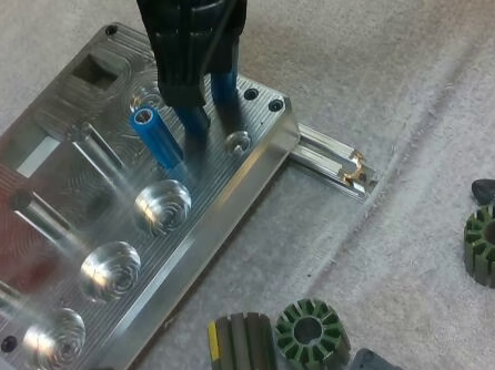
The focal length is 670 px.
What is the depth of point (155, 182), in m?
0.433
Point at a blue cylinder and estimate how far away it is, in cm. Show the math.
Position in the image: (147, 122)
Edge pixels: (138, 109), (175, 164)
Apparent size = sqrt((175 - 138)^2 + (164 - 109)^2) = 66 px
Actual size ≈ 4.3 cm
Depth = focal length * actual size / apparent size = 670 * 4.3 / 66 = 43.7 cm
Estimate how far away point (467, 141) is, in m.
0.463
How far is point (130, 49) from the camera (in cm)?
49.8
